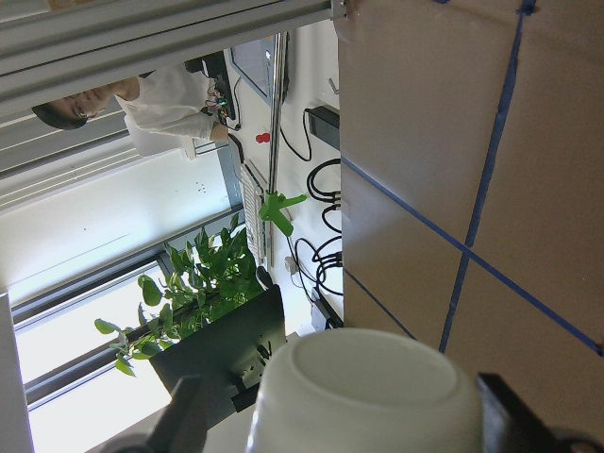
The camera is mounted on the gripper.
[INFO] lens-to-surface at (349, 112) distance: 22.7 in
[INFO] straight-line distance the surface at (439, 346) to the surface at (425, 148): 12.0 in
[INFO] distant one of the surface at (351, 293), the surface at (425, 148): the surface at (351, 293)
